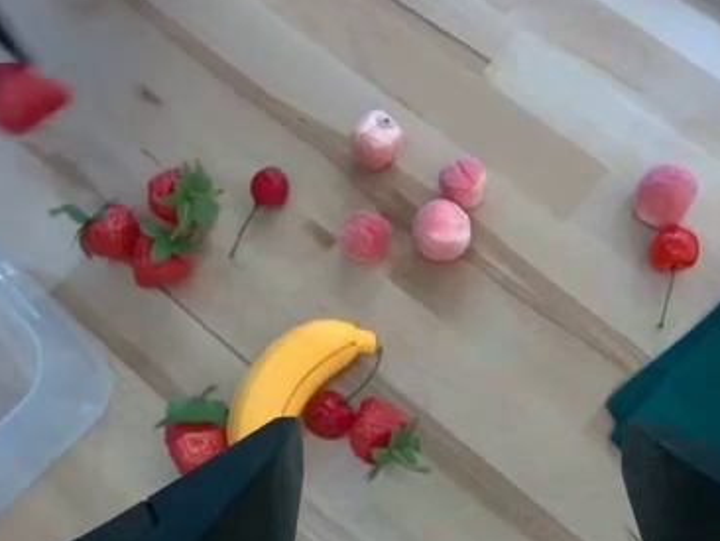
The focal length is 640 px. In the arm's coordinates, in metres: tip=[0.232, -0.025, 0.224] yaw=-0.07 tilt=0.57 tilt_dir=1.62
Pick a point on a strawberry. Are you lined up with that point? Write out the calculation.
Strawberry: at (380, 435)
Where the gripper would land: (478, 462)
Error right in the picture ≈ -0.048 m
Error up in the picture ≈ 0.013 m
Picture right, in the arm's axes = (cos(yaw), sin(yaw)) = (cos(-0.07), sin(-0.07)) = (0.998, -0.070)
Picture up, in the arm's axes = (-sin(yaw), cos(yaw)) = (0.070, 0.998)
Move = error right × picture right + error up × picture up = -0.048 × (0.998, -0.070) + 0.013 × (0.070, 0.998) = (-0.047, 0.016) m
New position = tip + move = (0.232, -0.025) + (-0.047, 0.016) = (0.185, -0.009) m
Distance to move = √((-0.047)² + 0.016²) = 0.050 m
Lined up (within 0.02 m)? 0.050 ≥ 0.02, so no
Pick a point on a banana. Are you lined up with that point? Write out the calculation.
Banana: at (319, 347)
Where the gripper would land: (478, 462)
Error right in the picture ≈ -0.080 m
Error up in the picture ≈ 0.058 m
Picture right, in the arm's axes = (cos(yaw), sin(yaw)) = (cos(-0.07), sin(-0.07)) = (0.998, -0.070)
Picture up, in the arm's axes = (-sin(yaw), cos(yaw)) = (0.070, 0.998)
Move = error right × picture right + error up × picture up = -0.080 × (0.998, -0.070) + 0.058 × (0.070, 0.998) = (-0.076, 0.063) m
New position = tip + move = (0.232, -0.025) + (-0.076, 0.063) = (0.156, 0.038) m
Distance to move = √((-0.076)² + 0.063²) = 0.099 m
Lined up (within 0.02 m)? 0.099 ≥ 0.02, so no
